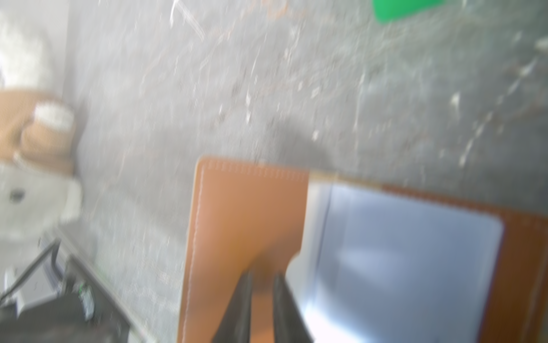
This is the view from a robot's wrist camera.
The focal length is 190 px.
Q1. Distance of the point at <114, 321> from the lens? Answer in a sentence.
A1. The scene depth at the point at <114, 321> is 24.0 centimeters.

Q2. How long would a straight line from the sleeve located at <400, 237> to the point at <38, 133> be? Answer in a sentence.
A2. The sleeve located at <400, 237> and the point at <38, 133> sit about 44.7 centimeters from each other.

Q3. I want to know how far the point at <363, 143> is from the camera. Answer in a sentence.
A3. Along the camera's viewing axis, the point at <363, 143> is 10.9 centimeters out.

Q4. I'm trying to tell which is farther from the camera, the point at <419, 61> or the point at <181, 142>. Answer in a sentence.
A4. In this photo, of the point at <419, 61> and the point at <181, 142>, the more distant one is the point at <181, 142>.

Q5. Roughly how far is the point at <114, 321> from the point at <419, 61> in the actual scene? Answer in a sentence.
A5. As the crow flies, the point at <114, 321> to the point at <419, 61> is 37.6 centimeters.

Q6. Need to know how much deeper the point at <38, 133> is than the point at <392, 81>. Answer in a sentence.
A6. Subtracting the depth of the point at <392, 81> from that of the point at <38, 133> gives 18.0 centimeters.

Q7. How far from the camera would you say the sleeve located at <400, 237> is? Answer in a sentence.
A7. The estimated depth of the sleeve located at <400, 237> from the camera is 9.4 centimeters.

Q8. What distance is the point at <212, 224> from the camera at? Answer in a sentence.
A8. Measured from the camera, the point at <212, 224> is 9.0 centimeters away.

